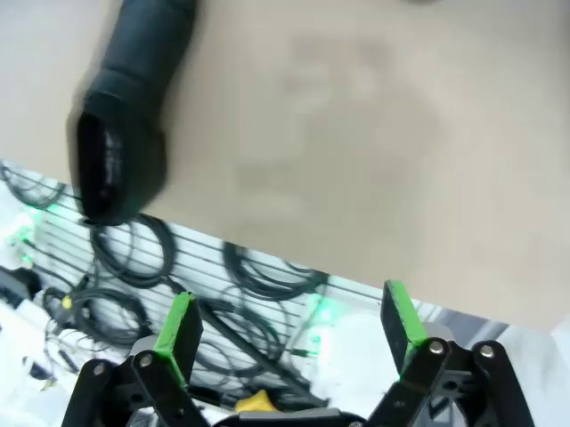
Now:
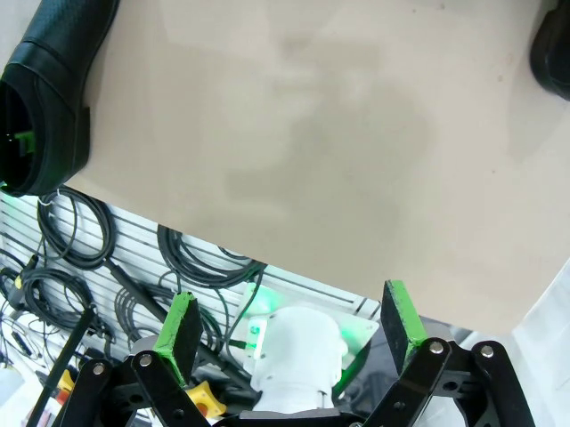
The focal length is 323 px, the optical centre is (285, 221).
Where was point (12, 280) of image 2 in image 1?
[59, 300]
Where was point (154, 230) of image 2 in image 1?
[218, 248]
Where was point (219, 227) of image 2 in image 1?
[302, 246]
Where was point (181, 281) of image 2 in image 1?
[243, 295]
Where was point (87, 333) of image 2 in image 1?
hidden
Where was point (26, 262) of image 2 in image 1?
[76, 283]
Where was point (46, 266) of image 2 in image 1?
[97, 285]
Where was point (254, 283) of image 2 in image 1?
[317, 294]
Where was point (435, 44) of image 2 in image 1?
[498, 70]
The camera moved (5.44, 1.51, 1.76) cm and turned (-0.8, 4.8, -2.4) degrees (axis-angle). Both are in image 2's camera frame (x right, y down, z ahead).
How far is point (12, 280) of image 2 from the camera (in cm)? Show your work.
Same point in image 1: (59, 300)
Lens distortion: too large to triangulate
Depth by eye ≈ 60.7 cm
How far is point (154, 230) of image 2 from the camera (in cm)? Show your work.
Same point in image 1: (218, 248)
Lens distortion: too large to triangulate
Depth by eye ≈ 50.2 cm
